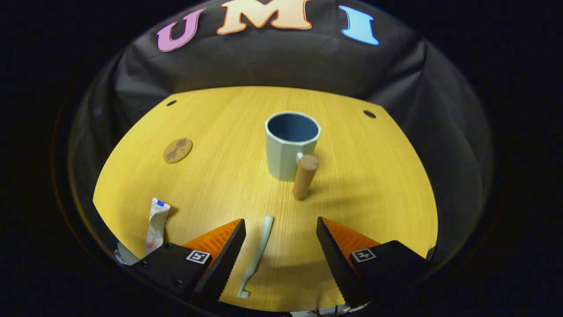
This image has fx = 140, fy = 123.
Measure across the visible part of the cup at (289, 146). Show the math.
True size ≈ 6.6 cm
Edges: (266, 146), (314, 146)
Apparent size = 314 - 266 = 48 px
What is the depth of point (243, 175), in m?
0.252
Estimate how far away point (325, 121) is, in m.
0.379
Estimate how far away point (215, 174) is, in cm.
25.0
